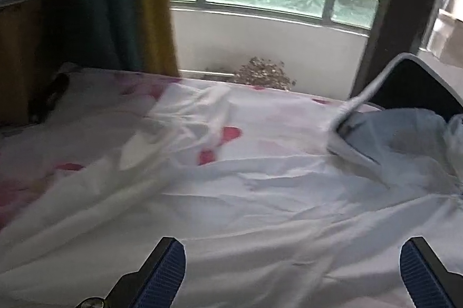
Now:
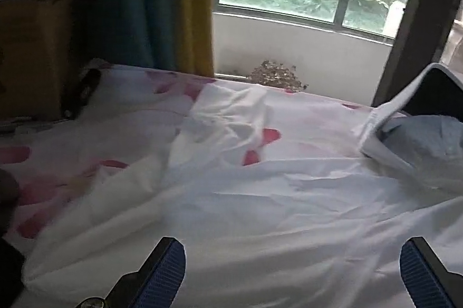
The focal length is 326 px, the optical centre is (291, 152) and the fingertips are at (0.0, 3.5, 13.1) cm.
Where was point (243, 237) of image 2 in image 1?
[187, 239]
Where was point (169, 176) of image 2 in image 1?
[118, 177]
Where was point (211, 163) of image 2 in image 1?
[162, 164]
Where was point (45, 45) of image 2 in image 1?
[9, 54]
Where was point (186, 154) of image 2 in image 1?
[139, 155]
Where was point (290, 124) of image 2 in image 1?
[252, 122]
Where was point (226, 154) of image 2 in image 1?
[178, 154]
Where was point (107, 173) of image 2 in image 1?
[62, 176]
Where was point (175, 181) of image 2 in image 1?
[124, 183]
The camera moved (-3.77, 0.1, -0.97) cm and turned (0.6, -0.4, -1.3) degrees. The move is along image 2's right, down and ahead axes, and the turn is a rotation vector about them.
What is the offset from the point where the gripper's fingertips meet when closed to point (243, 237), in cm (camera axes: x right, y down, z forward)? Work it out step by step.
In image 1: (187, 239)
Lens distortion: too large to triangulate
Depth by eye ≈ 22.3 cm
Right of the camera ≈ -3.4 cm
Down from the camera ≈ 6.0 cm
From the fingertips = (right, down, depth) - fingertips = (-3.4, 6.0, 22.3) - (0.0, 3.5, 13.1) = (-3.4, 2.5, 9.2) cm
Is that point where the fingertips would close? no
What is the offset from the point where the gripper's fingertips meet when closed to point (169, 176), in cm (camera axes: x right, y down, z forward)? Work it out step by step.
In image 1: (118, 177)
Lens distortion: too large to triangulate
Depth by eye ≈ 23.6 cm
Right of the camera ≈ -9.3 cm
Down from the camera ≈ 1.8 cm
From the fingertips = (right, down, depth) - fingertips = (-9.3, 1.8, 23.6) - (0.0, 3.5, 13.1) = (-9.3, -1.7, 10.5) cm
Is that point where the fingertips would close? no
